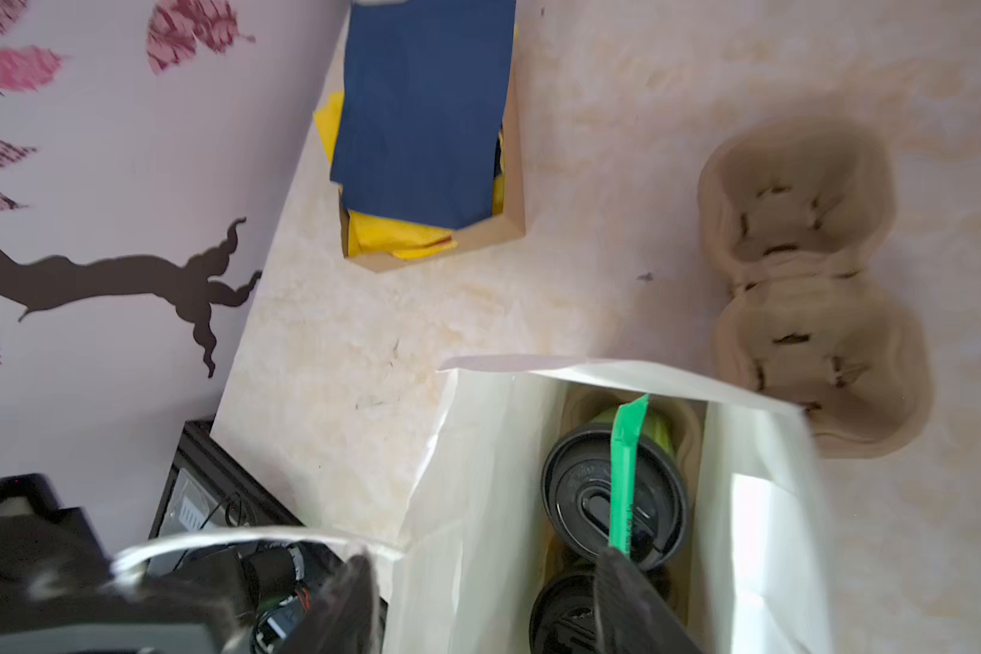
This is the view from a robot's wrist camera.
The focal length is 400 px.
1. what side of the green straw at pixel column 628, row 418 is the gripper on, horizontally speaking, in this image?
left
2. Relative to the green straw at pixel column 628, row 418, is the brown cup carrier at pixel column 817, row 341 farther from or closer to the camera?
farther
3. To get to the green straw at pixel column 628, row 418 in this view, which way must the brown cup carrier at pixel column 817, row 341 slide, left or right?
left
